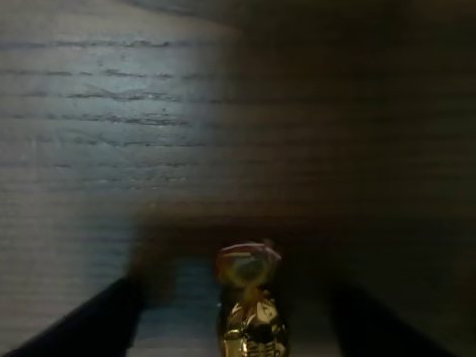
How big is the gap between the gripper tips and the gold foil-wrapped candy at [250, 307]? 15 mm
